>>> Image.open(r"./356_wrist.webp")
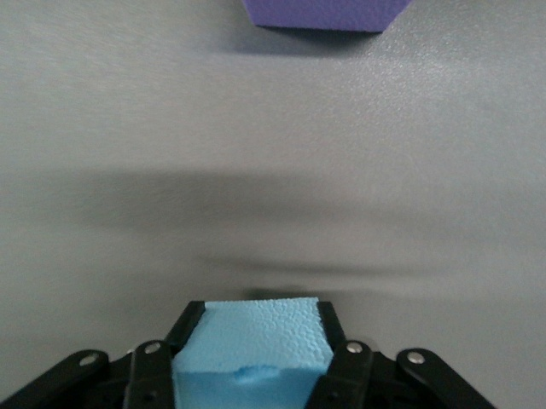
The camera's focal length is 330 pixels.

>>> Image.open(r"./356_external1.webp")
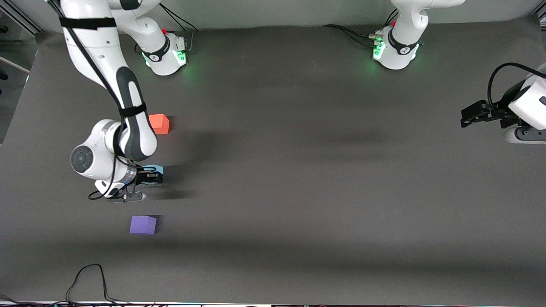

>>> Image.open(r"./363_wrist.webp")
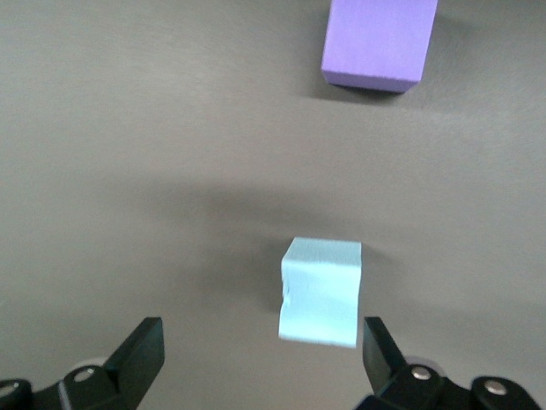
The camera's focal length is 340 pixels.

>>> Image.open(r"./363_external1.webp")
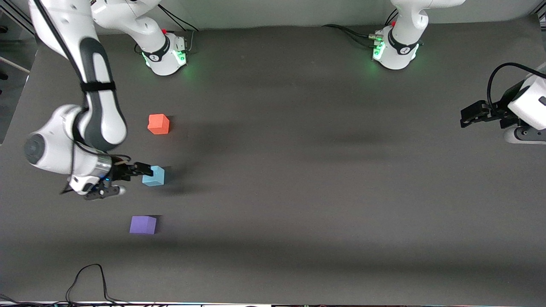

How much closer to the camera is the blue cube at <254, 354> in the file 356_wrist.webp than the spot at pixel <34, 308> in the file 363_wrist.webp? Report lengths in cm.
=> 27.0 cm
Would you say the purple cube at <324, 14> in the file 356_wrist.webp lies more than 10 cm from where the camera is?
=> Yes
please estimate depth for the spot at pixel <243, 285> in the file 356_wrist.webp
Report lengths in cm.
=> 18.4 cm
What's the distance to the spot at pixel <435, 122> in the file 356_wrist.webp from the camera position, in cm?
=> 16.0 cm
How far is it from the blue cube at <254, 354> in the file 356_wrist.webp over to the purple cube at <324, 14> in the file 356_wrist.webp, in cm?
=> 13.4 cm
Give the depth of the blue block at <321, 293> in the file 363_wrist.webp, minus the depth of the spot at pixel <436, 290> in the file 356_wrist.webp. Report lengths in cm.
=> 6.4 cm
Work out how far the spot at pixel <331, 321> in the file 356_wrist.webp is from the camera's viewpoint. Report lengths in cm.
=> 13.6 cm
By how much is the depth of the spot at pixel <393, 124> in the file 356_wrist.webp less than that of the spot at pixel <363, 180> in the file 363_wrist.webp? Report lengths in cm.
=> 11.9 cm
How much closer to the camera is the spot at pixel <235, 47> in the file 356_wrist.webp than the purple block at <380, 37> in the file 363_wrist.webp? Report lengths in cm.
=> 4.8 cm
